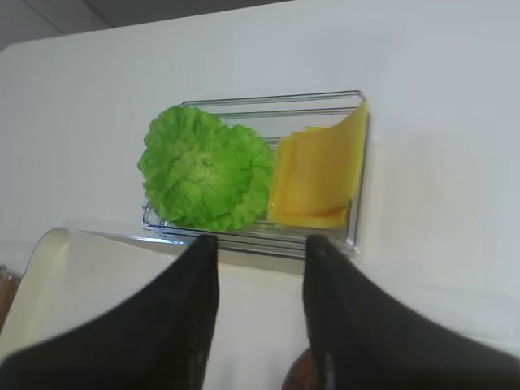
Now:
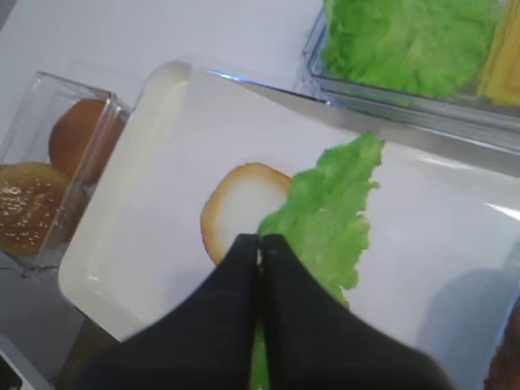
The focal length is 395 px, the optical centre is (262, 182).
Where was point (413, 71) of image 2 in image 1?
[226, 210]
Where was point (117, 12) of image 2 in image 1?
[12, 192]
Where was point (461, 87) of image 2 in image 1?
[259, 216]
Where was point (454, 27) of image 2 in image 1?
[249, 174]
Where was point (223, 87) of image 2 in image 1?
[97, 242]
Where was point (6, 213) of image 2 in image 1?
out of view
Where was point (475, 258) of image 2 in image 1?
[296, 346]
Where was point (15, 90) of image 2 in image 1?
out of view
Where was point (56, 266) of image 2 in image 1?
out of view
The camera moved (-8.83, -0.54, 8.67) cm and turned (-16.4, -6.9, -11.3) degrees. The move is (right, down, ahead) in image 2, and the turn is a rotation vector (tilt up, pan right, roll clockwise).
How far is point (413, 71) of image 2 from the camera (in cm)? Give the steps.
Match in image 1: (226, 210)
Lens distortion: small
With the camera's turn undone = (226, 210) rotated by (16.4, 6.9, 11.3) degrees = (280, 93)
Disparity in x = 280 - 413 = -133 px
Pixels from centre = 280 - 262 = 18 px
Depth = (focal length * move right - pixels from centre * move ahead) / disparity = (395 * (-8.83) - 18 * 8.67) / (-133) = (-3487.85 - 156.06) / (-133) = -3643.91 / (-133) = 27.4 cm
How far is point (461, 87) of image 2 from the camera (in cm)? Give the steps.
Match in image 1: (259, 216)
Lens distortion: small
With the camera's turn undone = (259, 216) rotated by (16.4, 6.9, 11.3) degrees = (312, 106)
Disparity in x = 312 - 461 = -149 px
Pixels from centre = 312 - 262 = 50 px
Depth = (focal length * move right - pixels from centre * move ahead) / disparity = (395 * (-8.83) - 50 * 8.67) / (-149) = (-3487.85 - 433.5) / (-149) = -3921.35 / (-149) = 26.3 cm
